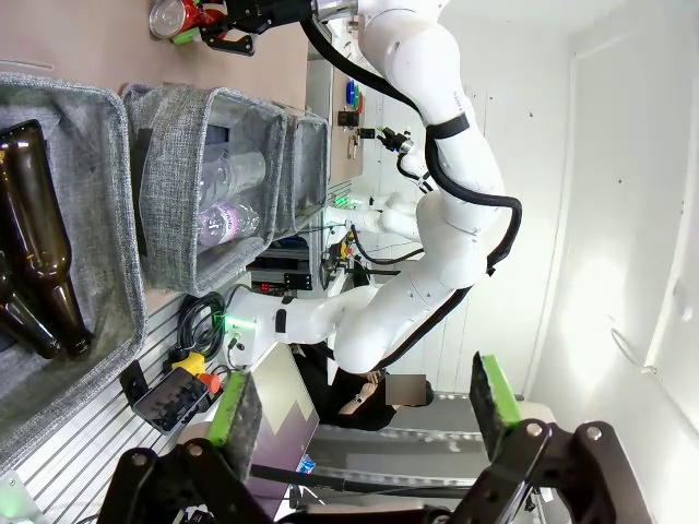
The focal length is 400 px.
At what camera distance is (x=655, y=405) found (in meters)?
1.707

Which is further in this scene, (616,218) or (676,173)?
(616,218)

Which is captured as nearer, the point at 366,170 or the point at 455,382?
the point at 366,170

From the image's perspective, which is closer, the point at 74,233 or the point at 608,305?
the point at 74,233

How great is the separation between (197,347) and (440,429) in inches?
128.41

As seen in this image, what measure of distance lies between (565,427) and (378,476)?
5.545 ft

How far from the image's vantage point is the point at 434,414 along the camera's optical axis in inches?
145.75

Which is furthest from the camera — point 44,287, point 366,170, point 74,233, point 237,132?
point 366,170

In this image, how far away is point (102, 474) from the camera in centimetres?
48.8

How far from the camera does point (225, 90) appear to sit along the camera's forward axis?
0.354m

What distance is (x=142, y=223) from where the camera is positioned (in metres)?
0.358

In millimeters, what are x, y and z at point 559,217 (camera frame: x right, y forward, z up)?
(1994, 3409, 482)

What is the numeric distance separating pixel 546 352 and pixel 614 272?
1532 millimetres

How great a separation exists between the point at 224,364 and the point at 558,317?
3430mm

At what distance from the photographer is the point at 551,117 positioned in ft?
10.244

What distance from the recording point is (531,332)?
381.9 cm

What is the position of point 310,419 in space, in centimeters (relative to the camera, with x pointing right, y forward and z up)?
(-14.0, 129.0, -52.3)

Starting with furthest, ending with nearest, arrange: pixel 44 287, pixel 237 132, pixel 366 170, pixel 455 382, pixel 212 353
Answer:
pixel 455 382 → pixel 366 170 → pixel 212 353 → pixel 237 132 → pixel 44 287

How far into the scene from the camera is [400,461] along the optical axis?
3142 millimetres

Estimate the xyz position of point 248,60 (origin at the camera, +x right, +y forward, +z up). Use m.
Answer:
(-0.186, 0.631, 0.375)

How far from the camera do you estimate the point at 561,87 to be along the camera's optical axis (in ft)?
9.851

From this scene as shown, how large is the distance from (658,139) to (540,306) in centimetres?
228.6

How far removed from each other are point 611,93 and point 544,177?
1135 millimetres
